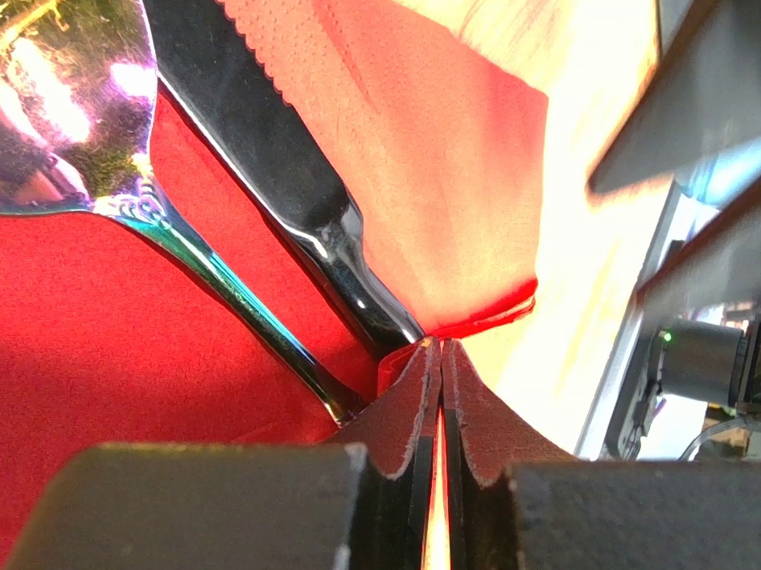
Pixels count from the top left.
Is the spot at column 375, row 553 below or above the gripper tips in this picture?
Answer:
below
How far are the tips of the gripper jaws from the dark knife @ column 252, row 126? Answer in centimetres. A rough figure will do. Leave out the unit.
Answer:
8
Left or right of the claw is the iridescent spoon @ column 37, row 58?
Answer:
left
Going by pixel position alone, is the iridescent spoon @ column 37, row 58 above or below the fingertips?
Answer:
above
